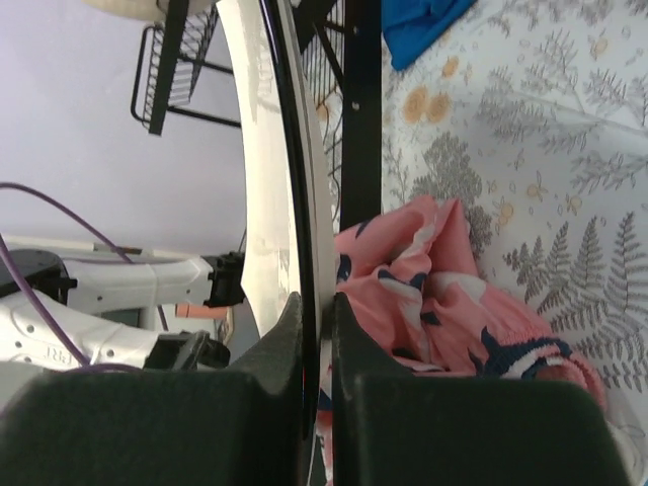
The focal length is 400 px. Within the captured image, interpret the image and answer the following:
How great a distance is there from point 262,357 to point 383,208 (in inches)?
15.06

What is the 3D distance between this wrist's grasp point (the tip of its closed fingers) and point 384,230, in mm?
190

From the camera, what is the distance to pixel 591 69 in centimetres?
25.3

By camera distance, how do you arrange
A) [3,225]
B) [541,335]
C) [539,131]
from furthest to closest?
[3,225], [539,131], [541,335]

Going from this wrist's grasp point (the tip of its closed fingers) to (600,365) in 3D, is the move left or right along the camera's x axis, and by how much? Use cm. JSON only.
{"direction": "right", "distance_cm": 16.2}

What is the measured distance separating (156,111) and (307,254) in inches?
19.07

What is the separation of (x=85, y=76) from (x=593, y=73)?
766 millimetres

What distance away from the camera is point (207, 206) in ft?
3.063

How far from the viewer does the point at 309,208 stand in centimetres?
9.9

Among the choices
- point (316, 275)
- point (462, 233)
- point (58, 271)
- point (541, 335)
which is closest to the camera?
point (316, 275)

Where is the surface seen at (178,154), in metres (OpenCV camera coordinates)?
(-0.306, -0.196, 0.832)

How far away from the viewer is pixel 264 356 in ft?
0.277

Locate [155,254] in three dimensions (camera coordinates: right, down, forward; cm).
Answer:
(-41.4, 1.8, 97.2)

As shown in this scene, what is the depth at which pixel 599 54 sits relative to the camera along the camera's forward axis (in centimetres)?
24.9

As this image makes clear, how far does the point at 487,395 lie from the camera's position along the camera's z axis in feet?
0.108

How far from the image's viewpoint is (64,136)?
752mm

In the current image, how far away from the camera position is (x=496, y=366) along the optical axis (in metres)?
0.252

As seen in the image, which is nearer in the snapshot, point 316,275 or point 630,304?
point 316,275

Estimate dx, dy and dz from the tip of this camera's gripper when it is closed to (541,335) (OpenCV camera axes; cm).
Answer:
(13.3, 3.4, 9.0)

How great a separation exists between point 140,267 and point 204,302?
0.112 m

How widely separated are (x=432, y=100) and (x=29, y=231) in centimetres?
89.9

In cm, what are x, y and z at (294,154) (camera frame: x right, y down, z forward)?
(-0.7, -2.2, 9.5)

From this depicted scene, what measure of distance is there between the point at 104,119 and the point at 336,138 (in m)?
0.476

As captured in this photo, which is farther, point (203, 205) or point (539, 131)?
point (203, 205)

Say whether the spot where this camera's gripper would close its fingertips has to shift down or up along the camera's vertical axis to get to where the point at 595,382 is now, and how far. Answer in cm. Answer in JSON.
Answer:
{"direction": "down", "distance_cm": 5.5}

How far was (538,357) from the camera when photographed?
230 mm

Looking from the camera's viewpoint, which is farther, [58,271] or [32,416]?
[58,271]
